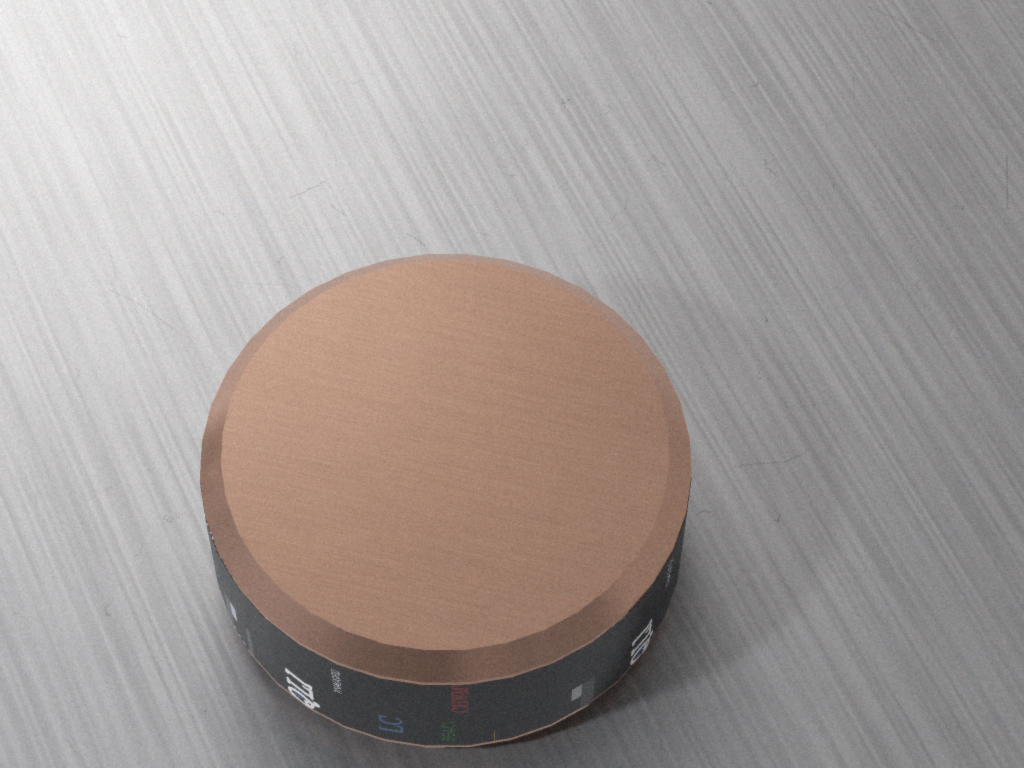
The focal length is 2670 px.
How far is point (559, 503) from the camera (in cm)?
45.3
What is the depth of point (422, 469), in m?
0.456
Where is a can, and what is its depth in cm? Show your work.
Position in the image: (446, 498)
Edge pixels: (446, 254), (446, 746)
Span in the image = 746 - 254 = 492 px
Real span ~ 8.7 cm
Distance from the camera = focal length * real span / span in the image = 2670 * 8.7 / 492 = 47.2 cm
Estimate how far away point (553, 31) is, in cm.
54.9
